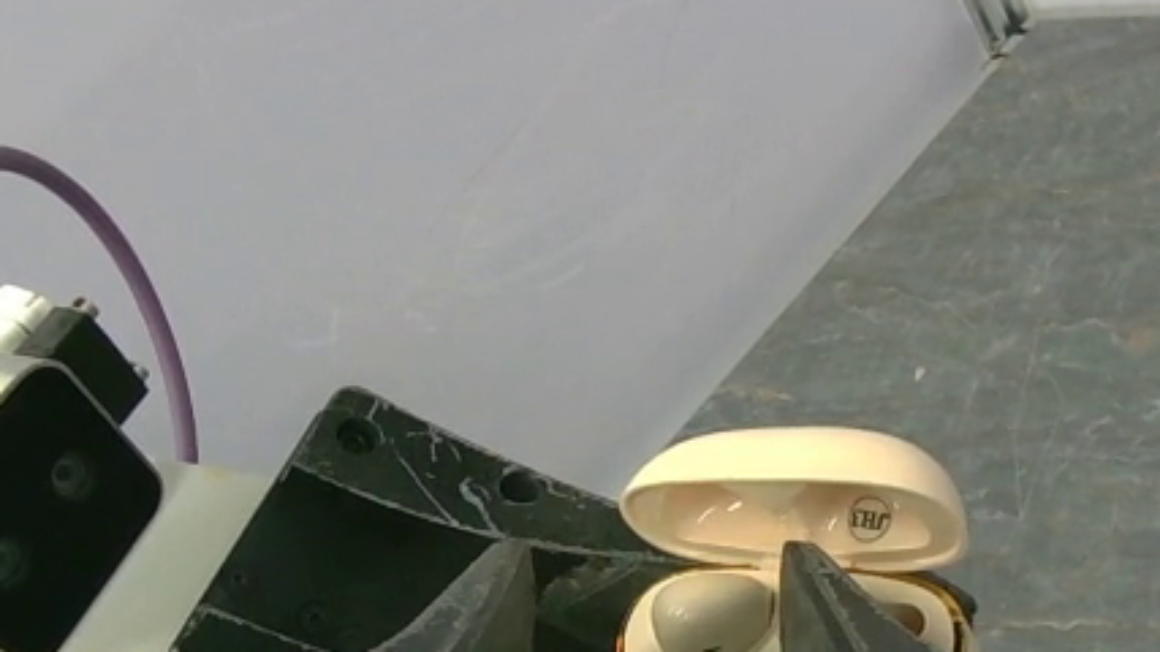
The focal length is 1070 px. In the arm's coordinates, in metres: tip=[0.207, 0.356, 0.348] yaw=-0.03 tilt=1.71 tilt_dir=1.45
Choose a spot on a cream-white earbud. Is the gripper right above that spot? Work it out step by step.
Cream-white earbud: at (710, 612)
Where the gripper would land: (707, 620)
Gap right in the picture ≈ 0.001 m
Gap up in the picture ≈ 0.002 m
Picture right, in the arm's axes = (cos(yaw), sin(yaw)) = (cos(-0.03), sin(-0.03)) = (1.000, -0.030)
Picture up, in the arm's axes = (-sin(yaw), cos(yaw)) = (0.030, 1.000)
Move = gap right × picture right + gap up × picture up = 0.001 × (1.000, -0.030) + 0.002 × (0.030, 1.000) = (0.001, 0.002) m
New position = tip + move = (0.207, 0.356) + (0.001, 0.002) = (0.208, 0.358) m
Length of the move = √(0.001² + 0.002²) = 0.002 m
Lined up (within 0.02 m)? 0.002 < 0.02, so yes
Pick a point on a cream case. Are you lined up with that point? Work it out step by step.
Cream case: at (721, 501)
Where the gripper would land: (707, 620)
Gap right in the picture ≈ 0.008 m
Gap up in the picture ≈ 0.015 m
Picture right, in the arm's axes = (cos(yaw), sin(yaw)) = (cos(-0.03), sin(-0.03)) = (1.000, -0.030)
Picture up, in the arm's axes = (-sin(yaw), cos(yaw)) = (0.030, 1.000)
Move = gap right × picture right + gap up × picture up = 0.008 × (1.000, -0.030) + 0.015 × (0.030, 1.000) = (0.008, 0.015) m
New position = tip + move = (0.207, 0.356) + (0.008, 0.015) = (0.215, 0.371) m
Length of the move = √(0.008² + 0.015²) = 0.017 m
Lined up (within 0.02 m)? 0.017 < 0.02, so yes
